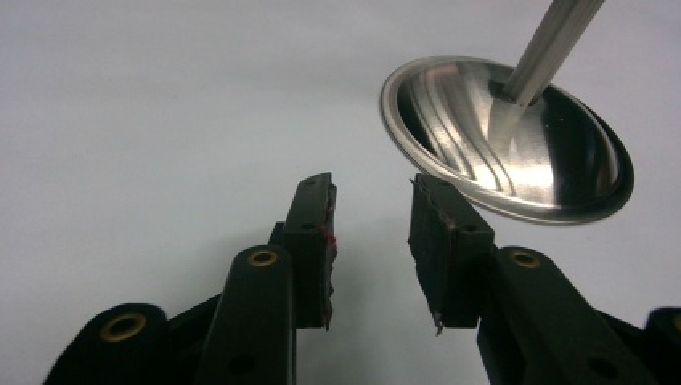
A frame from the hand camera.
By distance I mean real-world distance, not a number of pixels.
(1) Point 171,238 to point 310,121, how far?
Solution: 9.1 cm.
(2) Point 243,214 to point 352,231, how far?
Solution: 4.5 cm.
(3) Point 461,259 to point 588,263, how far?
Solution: 11.2 cm.
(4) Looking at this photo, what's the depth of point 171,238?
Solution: 12.9 cm.
